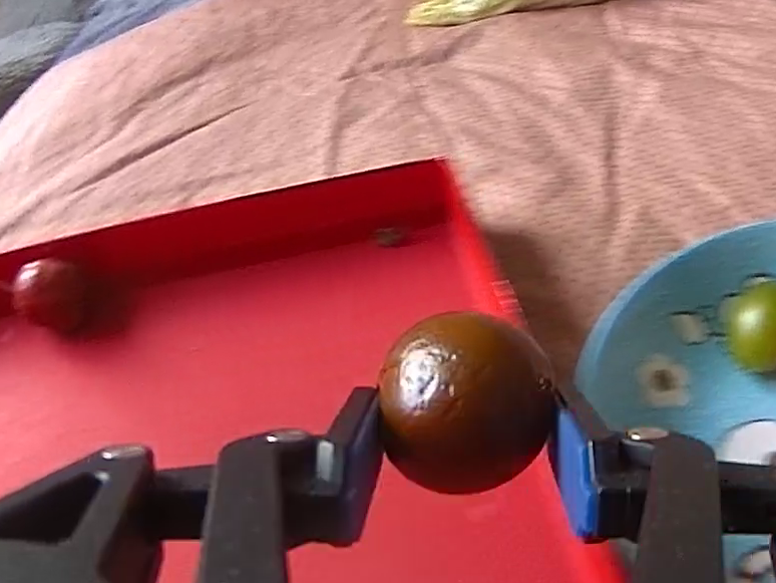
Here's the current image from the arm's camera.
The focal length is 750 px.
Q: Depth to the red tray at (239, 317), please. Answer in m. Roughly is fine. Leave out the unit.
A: 0.30
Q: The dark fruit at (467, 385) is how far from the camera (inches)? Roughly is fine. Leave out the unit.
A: 5
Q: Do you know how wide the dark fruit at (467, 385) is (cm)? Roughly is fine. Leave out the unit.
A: 3
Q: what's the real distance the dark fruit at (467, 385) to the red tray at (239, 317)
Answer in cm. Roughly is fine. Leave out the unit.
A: 19
